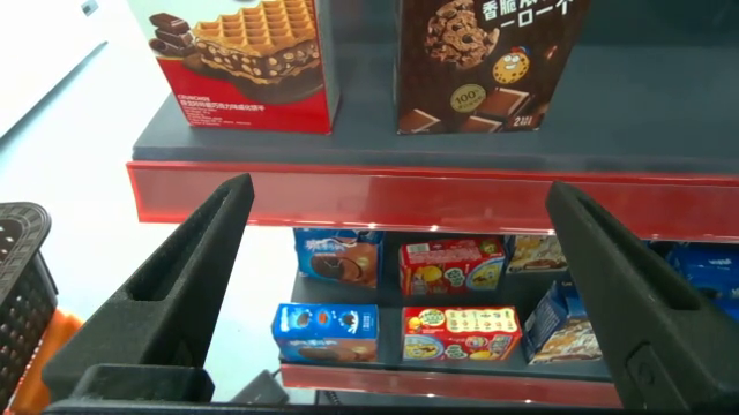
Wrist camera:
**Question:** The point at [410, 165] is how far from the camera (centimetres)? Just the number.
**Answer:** 22.3

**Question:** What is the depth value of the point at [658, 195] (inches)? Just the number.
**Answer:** 8.5

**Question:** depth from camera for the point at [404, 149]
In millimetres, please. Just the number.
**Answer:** 223

